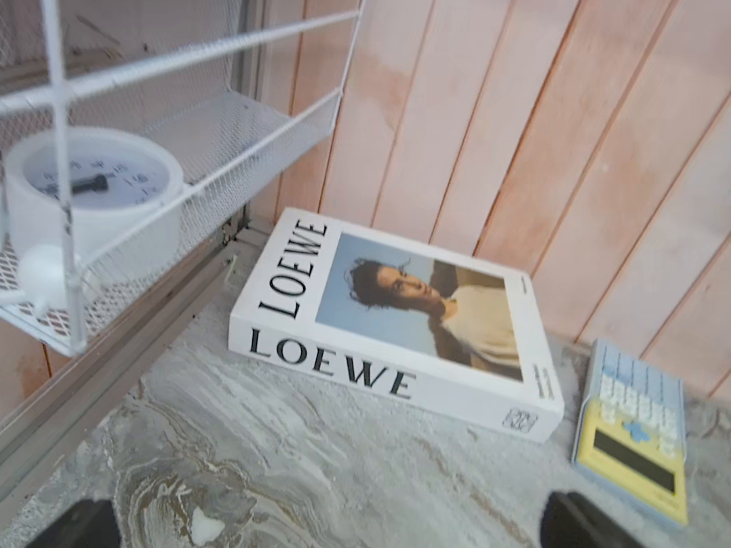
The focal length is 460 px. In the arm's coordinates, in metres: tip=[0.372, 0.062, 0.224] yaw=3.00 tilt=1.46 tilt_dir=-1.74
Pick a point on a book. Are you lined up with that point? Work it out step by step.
Book: pixel (392, 329)
Spot straight below the gripper: below the image
Gap right in the image ~ 0.084 m
Gap up in the image ~ 0.223 m
Image right, in the arm's axes = (cos(yaw), sin(yaw)) = (cos(3.00), sin(3.00)) = (-0.990, 0.141)
Image up, in the arm's axes = (-sin(yaw), cos(yaw)) = (-0.141, -0.990)
Move = gap right * image right + gap up * image up = 0.084 * (-0.990, 0.141) + 0.223 * (-0.141, -0.990) = (-0.115, -0.209) m
Goal = tip + move = (0.372, 0.062) + (-0.115, -0.209) = (0.257, -0.147) m
Distance to move = sqrt((-0.115)**2 + (-0.209)**2) = 0.239 m
Lined up (within 0.02 m)? 0.239 >= 0.02, so no
